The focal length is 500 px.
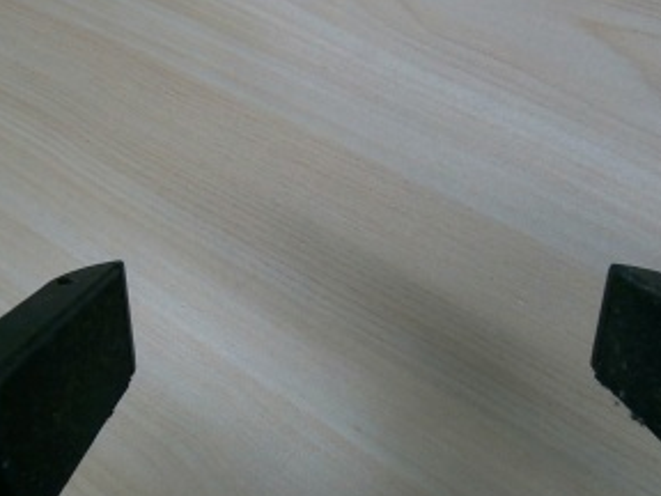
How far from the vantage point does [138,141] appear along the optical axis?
18.8 cm

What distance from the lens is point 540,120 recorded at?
157mm

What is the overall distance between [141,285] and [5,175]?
0.265ft

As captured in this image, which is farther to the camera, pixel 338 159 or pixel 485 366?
pixel 338 159

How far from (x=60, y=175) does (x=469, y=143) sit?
6.06 inches

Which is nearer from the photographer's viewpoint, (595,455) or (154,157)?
(595,455)

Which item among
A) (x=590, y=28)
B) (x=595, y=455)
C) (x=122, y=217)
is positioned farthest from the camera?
(x=122, y=217)

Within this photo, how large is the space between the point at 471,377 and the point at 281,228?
0.252 ft

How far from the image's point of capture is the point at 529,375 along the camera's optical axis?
14.5 cm

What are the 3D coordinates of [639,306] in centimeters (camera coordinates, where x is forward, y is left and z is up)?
(8.3, -5.1, -1.0)

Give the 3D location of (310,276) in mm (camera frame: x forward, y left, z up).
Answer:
(164, 7, -9)

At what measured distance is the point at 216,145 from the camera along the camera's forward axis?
180 millimetres

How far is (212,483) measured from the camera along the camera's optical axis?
0.522 feet

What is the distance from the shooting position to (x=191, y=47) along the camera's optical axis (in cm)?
19.0

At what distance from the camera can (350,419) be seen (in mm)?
154

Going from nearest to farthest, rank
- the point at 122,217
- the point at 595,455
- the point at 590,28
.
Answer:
the point at 595,455
the point at 590,28
the point at 122,217

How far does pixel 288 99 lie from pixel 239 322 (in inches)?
3.14

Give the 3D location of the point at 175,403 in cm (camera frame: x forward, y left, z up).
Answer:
(16.7, 5.2, -5.2)

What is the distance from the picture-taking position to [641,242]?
145mm

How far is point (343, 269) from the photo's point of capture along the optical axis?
0.533 feet

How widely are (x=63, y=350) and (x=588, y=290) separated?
0.136 meters

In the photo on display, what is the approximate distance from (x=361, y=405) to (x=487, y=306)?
49mm
